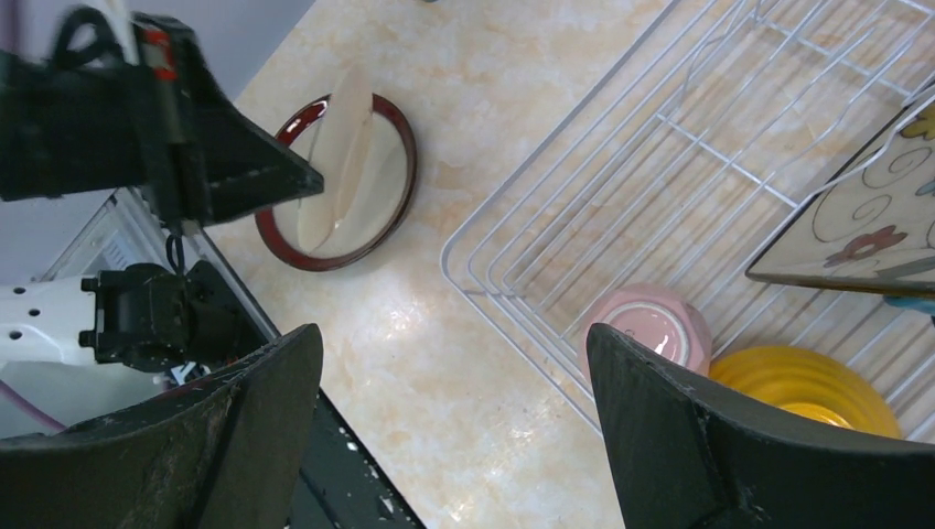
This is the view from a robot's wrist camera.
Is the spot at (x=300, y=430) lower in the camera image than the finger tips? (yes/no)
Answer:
yes
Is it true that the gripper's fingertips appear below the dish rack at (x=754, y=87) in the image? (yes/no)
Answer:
yes
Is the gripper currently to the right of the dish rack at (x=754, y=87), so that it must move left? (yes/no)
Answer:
no
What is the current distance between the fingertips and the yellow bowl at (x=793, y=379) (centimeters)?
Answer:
approximately 25.8cm
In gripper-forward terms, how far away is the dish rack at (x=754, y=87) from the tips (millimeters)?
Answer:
approximately 292mm
